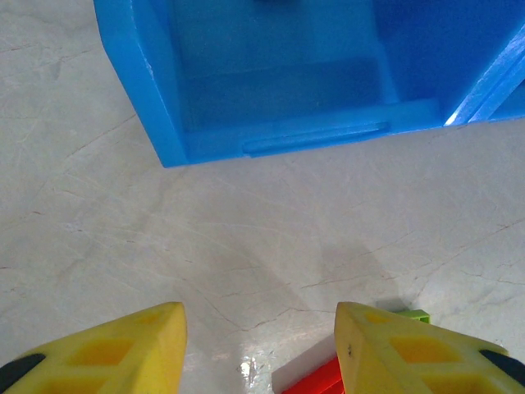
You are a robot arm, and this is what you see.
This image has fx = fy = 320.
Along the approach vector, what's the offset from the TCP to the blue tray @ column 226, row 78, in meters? 0.146 meters more.
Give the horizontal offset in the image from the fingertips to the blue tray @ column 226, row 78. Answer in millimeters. Something like 20 millimeters left.
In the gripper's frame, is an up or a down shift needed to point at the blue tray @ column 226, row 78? The gripper should go up.
